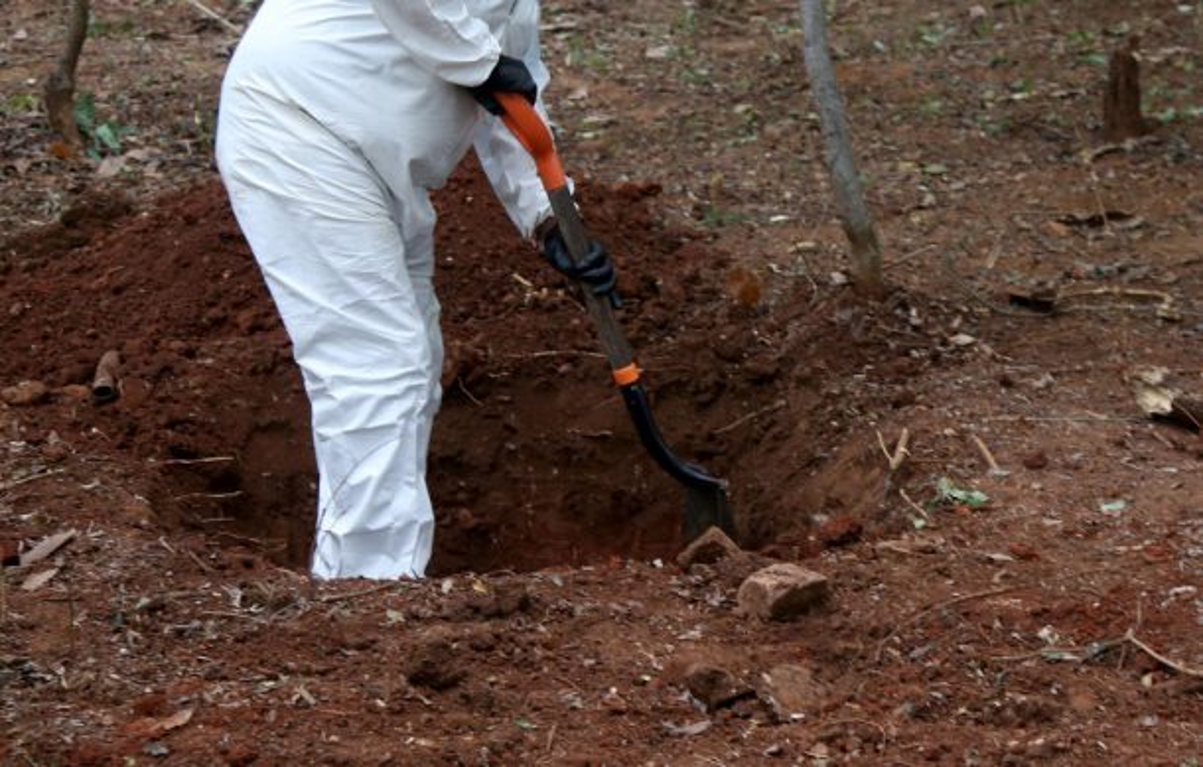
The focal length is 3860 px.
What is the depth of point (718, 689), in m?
7.699
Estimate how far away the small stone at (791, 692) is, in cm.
781.6
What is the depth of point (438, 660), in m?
7.738
